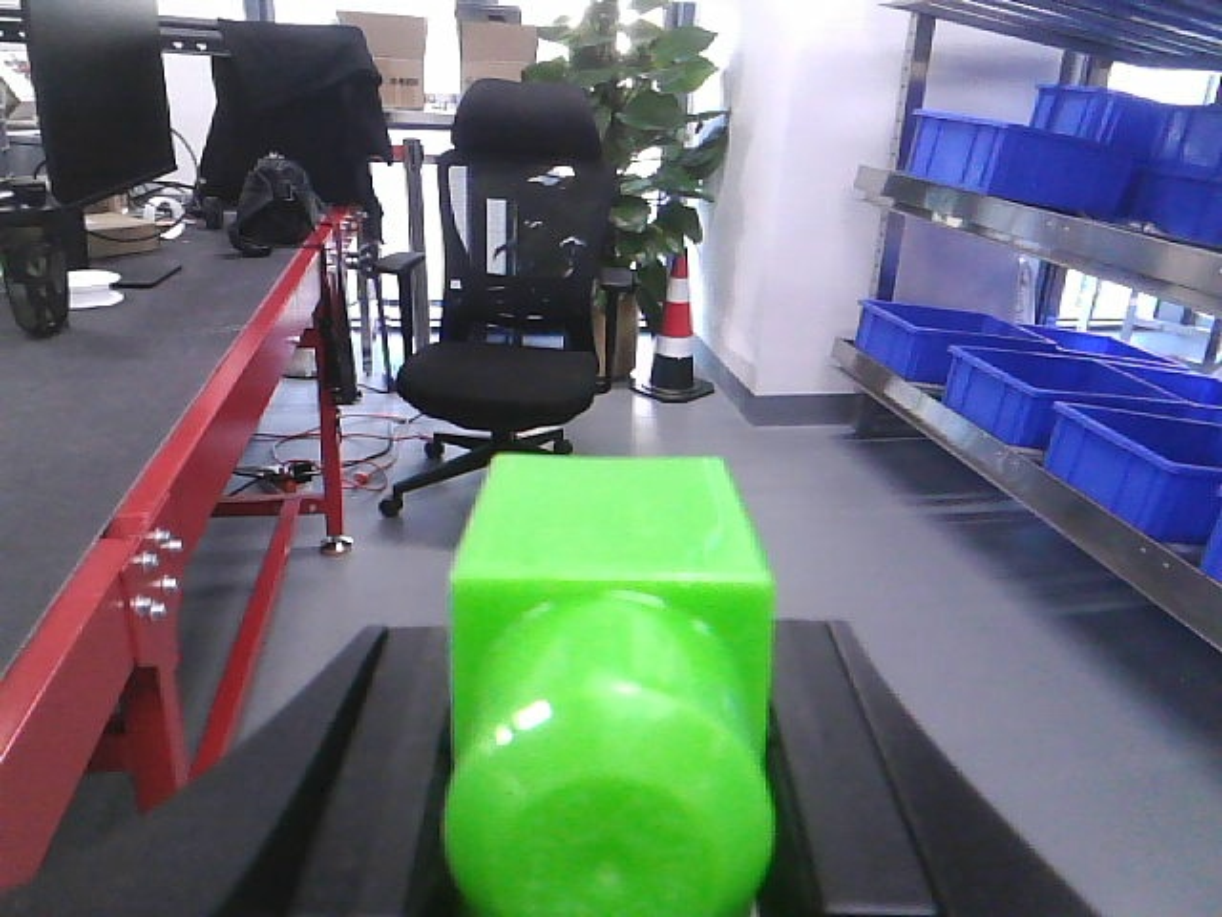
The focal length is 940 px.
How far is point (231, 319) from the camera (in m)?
1.429
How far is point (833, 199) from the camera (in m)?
2.749
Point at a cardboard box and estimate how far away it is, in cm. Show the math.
Pixel: (499, 48)
Endpoints: (462, 56), (536, 53)
Size in pixels = √((536 - 462)² + (56 - 53)²) = 74 px
Physical size ≈ 23.6 cm
Distance from the camera = focal length · physical size / size in pixels = 940 · 23.6 / 74 = 299.8 cm
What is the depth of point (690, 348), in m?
3.172
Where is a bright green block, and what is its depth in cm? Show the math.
Pixel: (613, 581)
Endpoints: (452, 685), (767, 688)
Size in pixels = √((767 - 452)² + (688 - 685)²) = 315 px
Physical size ≈ 2.9 cm
Distance from the camera = focal length · physical size / size in pixels = 940 · 2.9 / 315 = 8.7 cm
